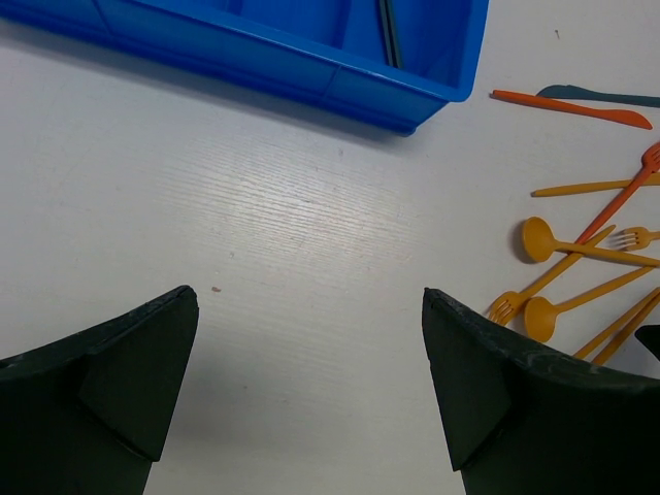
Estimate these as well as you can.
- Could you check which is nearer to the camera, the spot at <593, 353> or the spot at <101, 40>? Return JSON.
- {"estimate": "spot at <101, 40>"}
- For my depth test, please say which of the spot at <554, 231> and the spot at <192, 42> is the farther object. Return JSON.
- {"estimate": "spot at <554, 231>"}
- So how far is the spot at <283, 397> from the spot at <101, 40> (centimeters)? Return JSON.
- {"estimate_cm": 30.6}
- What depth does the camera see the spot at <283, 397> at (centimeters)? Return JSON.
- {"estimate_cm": 32.1}
